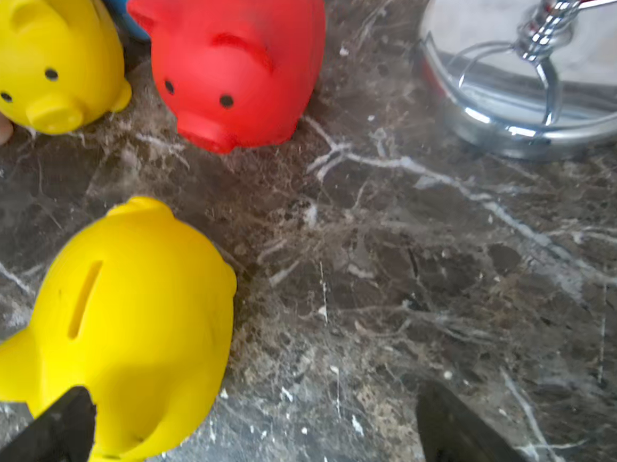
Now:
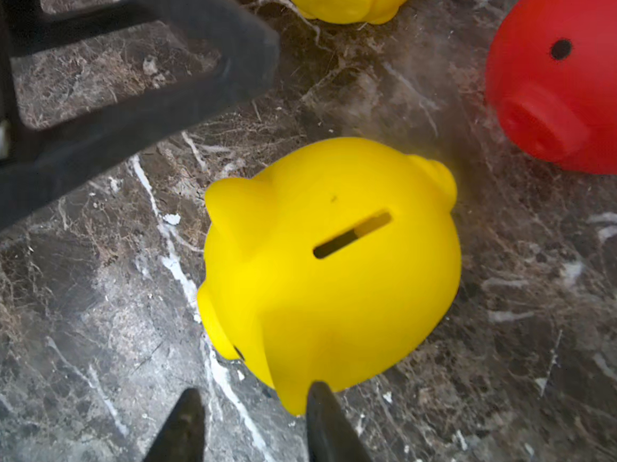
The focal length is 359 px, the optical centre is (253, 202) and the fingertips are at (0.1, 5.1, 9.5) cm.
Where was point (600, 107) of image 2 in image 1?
[210, 108]
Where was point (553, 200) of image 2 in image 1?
[280, 169]
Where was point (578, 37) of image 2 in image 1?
[170, 75]
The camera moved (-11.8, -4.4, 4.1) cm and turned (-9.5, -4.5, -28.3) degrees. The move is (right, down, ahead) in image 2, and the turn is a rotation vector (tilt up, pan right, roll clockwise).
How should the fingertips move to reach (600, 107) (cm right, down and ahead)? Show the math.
Same point in image 1: (210, 108)
Lens distortion: small
With the camera's turn undone = (210, 108) rotated by (9.5, 4.5, 28.3) degrees = (303, 40)
Shift in x = 303 - 600 = -297 px
Pixels from centre = 303 - 253 = 50 px
Depth = (focal length * move right - pixels from centre * move ahead) / shift = (359 * (-11.8) - 50 * 4.1) / (-297) = (-4236.2 - 205) / (-297) = -4441.2 / (-297) = 15.0 cm
Right of the camera ≈ 14.6 cm
Down from the camera ≈ -3.7 cm
From the fingertips = (right, down, depth) - fingertips = (14.6, -3.7, 15.0) - (0.1, 5.1, 9.5) = (14.5, -8.8, 5.5) cm
Between the fingers? no
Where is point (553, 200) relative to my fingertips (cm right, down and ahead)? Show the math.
Same point in image 1: (280, 169)
Lens distortion: small
With the camera's turn undone = (280, 169) rotated by (9.5, 4.5, 28.3) degrees = (336, 134)
Shift in x = 336 - 553 = -217 px
Pixels from centre = 336 - 253 = 83 px
Depth = (focal length * move right - pixels from centre * move ahead) / shift = (359 * (-11.8) - 83 * 4.1) / (-217) = (-4236.2 - 340.3) / (-217) = -4576.5 / (-217) = 21.1 cm
Right of the camera = (x - centre x) * depth / focal length = (553 - 253) * 21.1 / 359 = 17.6 cm
Down from the camera = (y - centre y) * depth / focal length = (200 - 202) * 21.1 / 359 = -0.1 cm
From the fingertips = (right, down, depth) - fingertips = (17.6, -0.1, 21.1) - (0.1, 5.1, 9.5) = (17.5, -5.2, 11.6) cm
Between the fingers? no
